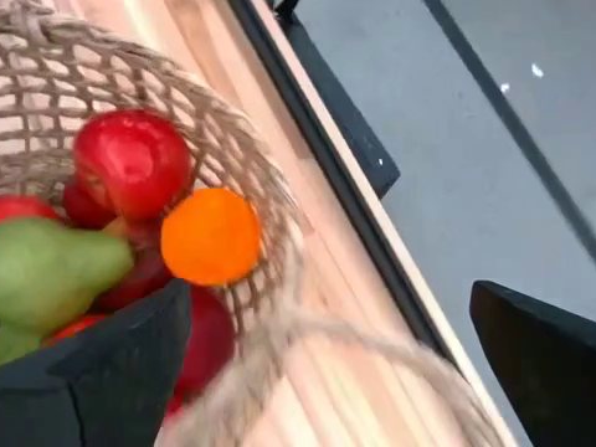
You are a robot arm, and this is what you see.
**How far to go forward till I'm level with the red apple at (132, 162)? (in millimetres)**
175

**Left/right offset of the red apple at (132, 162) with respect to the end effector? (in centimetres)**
left: 12.4

